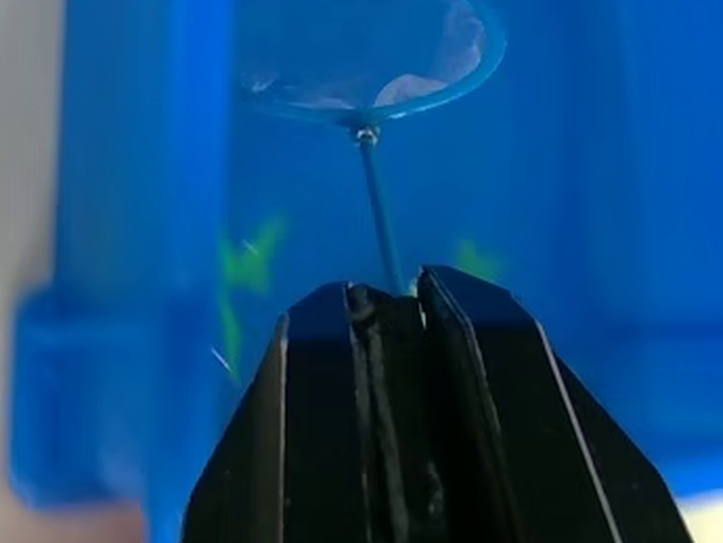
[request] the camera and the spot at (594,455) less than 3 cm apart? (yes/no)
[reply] no
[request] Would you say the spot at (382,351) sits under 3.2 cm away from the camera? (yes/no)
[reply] no
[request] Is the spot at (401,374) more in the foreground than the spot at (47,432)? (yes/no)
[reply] yes
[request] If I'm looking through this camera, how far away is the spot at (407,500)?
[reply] The camera is 6.3 cm from the spot at (407,500).
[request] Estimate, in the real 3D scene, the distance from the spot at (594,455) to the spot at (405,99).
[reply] About 12.6 cm apart.
